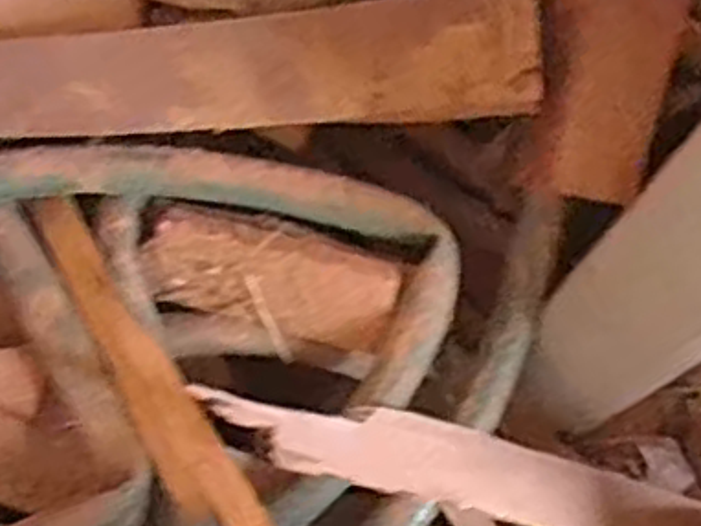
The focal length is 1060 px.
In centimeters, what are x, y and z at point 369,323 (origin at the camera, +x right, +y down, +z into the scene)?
(0.7, 2.3, 39.8)

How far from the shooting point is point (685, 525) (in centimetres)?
46.1

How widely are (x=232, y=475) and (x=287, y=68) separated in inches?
5.65

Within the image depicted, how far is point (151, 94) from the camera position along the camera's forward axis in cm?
38.1

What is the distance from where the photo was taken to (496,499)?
0.390 meters

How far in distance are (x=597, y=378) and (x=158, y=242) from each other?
17.7 centimetres

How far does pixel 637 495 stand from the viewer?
46.1cm

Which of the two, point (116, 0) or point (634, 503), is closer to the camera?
point (116, 0)

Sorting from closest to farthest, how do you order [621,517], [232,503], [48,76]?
[232,503]
[48,76]
[621,517]

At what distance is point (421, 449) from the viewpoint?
0.380m

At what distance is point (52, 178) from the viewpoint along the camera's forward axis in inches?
15.78

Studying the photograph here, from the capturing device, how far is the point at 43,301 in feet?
1.298

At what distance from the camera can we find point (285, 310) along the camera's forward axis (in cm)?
40.8

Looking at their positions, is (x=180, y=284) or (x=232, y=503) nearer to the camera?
(x=232, y=503)

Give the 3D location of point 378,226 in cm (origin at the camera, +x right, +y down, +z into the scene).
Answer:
(1.0, -1.3, 39.5)

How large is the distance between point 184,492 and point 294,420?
0.049m

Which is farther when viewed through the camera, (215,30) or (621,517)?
(621,517)

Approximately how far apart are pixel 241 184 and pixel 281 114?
3.5cm

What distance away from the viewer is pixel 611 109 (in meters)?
0.380

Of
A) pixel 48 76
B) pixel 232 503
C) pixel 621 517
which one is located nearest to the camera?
pixel 232 503

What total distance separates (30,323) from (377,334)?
5.16 inches

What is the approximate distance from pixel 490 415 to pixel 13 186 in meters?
0.204

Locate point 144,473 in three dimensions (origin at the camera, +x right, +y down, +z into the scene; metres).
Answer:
(-0.072, 0.073, 0.359)
